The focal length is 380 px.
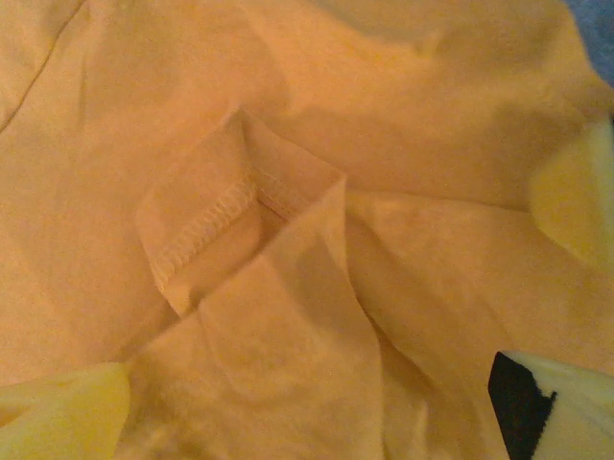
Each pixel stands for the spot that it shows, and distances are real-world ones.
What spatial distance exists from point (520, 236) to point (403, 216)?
42 mm

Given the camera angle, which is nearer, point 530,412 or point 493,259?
point 530,412

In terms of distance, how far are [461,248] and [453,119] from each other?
0.156 ft

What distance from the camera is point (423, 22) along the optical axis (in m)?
0.142

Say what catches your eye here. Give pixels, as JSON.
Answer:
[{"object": "stitched hem", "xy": [206, 225]}]

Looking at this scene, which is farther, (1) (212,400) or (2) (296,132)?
(2) (296,132)

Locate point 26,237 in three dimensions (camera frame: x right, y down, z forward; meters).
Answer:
(-0.099, 0.002, 0.134)

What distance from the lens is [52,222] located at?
13.5 cm

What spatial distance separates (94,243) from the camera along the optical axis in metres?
0.134

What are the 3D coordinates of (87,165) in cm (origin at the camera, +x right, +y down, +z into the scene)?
(-7.8, -2.4, 13.7)

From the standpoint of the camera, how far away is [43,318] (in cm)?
13.1

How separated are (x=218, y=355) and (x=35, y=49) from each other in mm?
134

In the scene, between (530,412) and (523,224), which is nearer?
(530,412)

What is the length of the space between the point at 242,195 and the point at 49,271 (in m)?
0.074

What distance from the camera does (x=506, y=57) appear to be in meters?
0.140

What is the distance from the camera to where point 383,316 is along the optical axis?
0.422 feet

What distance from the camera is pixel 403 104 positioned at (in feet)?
0.454

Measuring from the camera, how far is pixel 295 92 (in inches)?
5.49
